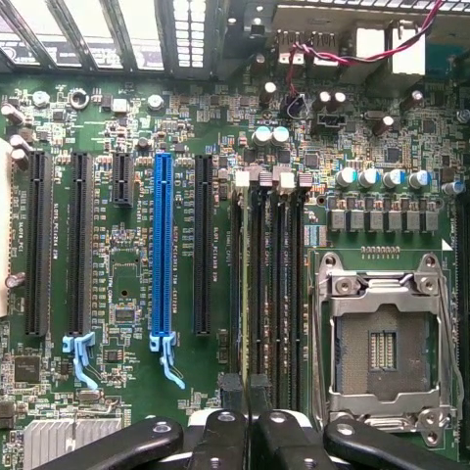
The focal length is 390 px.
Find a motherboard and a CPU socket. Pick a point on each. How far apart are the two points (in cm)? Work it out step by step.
Motherboard: pixel (151, 239), depth ≈ 20.2 cm
CPU socket: pixel (381, 325), depth ≈ 20.7 cm
Offset in the image plane ≈ 13.1 cm
Depth offset = 20.7 - 20.2 = 0.5 cm
Total distance = √(offset in the image plane² + depth offset²) = √(13.1² + 0.5²) = 13.1 cm
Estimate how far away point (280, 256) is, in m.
0.204
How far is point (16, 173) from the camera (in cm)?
19.8
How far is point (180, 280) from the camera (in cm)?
20.2
